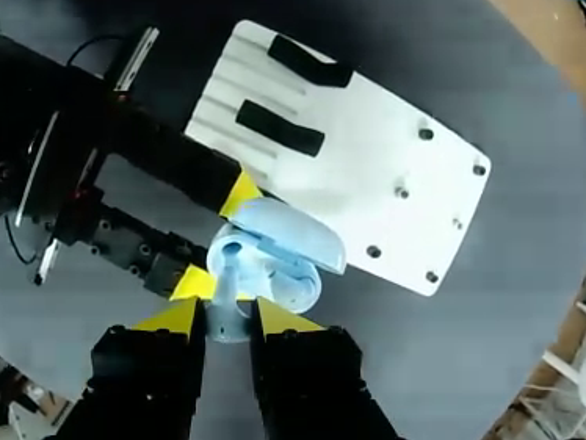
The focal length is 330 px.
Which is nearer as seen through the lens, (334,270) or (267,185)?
(334,270)

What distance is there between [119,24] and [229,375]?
0.369 metres

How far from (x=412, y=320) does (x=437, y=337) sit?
0.180 ft

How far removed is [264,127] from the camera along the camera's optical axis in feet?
0.811

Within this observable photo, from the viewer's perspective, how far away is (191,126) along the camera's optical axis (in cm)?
25.8

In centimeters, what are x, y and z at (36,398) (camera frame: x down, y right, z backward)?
(90.2, -112.9, -104.0)

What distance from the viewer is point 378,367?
0.355 m

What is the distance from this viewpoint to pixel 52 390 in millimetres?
301

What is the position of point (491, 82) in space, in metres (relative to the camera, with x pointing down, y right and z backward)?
(-0.144, 0.232, -0.305)

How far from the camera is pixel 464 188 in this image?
12.42 inches

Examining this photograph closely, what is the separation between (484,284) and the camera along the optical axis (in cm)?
35.8

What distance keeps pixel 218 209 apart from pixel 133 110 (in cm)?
5.3

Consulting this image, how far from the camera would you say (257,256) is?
13.2cm

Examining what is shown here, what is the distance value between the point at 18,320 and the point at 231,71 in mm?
364

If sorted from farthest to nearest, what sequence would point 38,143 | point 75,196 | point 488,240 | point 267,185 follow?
point 488,240, point 267,185, point 75,196, point 38,143

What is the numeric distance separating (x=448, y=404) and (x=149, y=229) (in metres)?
0.491

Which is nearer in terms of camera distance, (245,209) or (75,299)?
(245,209)

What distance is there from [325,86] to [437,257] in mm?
208

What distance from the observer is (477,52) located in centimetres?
29.5

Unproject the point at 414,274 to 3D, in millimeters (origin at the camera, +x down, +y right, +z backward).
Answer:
(58, 126, -326)

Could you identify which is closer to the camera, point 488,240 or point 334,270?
point 334,270

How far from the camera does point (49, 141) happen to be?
10.1 centimetres

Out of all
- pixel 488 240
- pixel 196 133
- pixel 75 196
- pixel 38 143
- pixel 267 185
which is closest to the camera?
pixel 38 143
